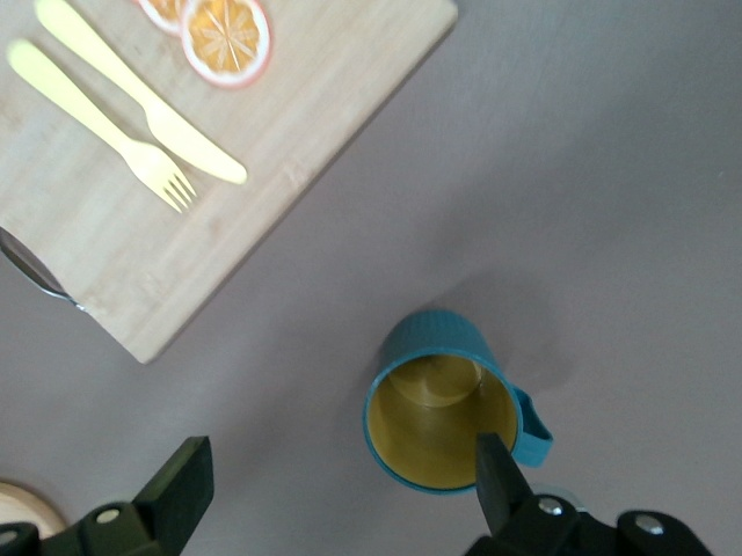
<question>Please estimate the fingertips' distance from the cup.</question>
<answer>Around 162 millimeters.</answer>
